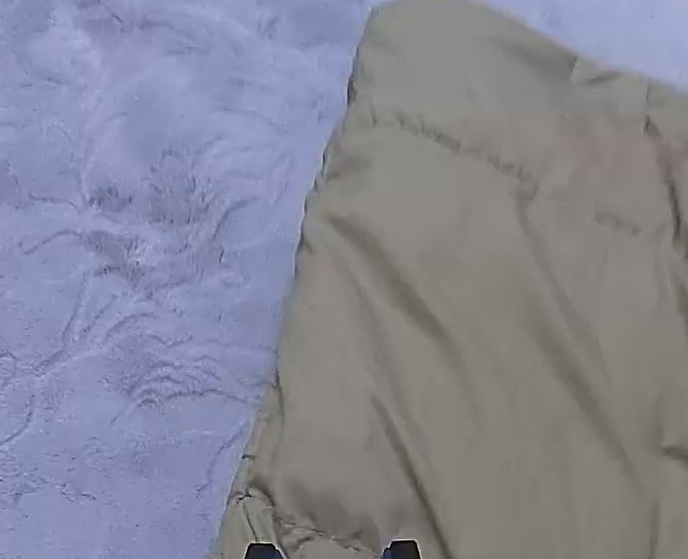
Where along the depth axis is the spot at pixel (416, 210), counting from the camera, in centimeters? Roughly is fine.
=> 18cm
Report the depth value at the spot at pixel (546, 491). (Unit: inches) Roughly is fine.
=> 6in
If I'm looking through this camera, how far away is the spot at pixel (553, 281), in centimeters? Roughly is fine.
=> 17cm
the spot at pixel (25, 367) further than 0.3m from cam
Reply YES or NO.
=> NO
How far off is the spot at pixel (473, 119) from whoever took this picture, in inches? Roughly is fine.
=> 8in
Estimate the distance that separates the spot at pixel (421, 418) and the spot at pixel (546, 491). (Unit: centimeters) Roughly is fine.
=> 4cm
